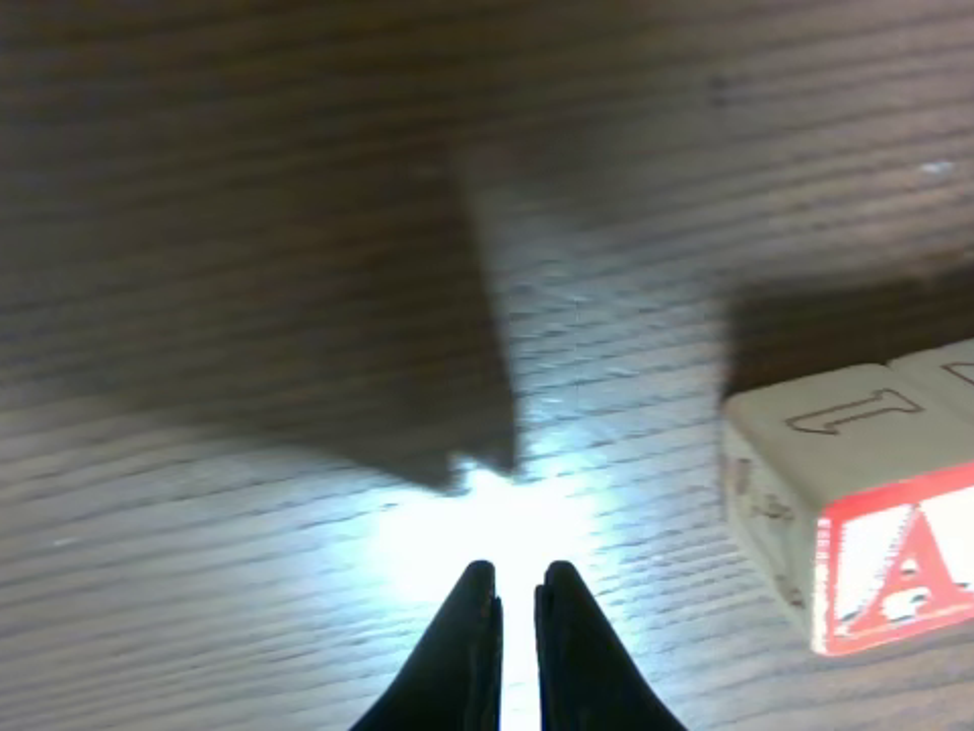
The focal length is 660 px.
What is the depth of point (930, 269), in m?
0.106
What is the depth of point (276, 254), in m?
0.088
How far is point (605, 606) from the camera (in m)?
0.123
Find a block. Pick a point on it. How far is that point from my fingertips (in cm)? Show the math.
Where the fingertips would meet: pixel (508, 599), depth ≈ 9.5 cm
Block: pixel (871, 484), depth ≈ 8.4 cm
Forward = object depth − fingertip depth = 8.4 − 9.5 = -1.1 cm
Right of the fingertips ≈ 4.7 cm
Down from the fingertips ≈ -1.8 cm
Distance = √(forward² + right² + down²) = √((-1.1)² + 4.7² + (-1.8)²) = 5.2 cm
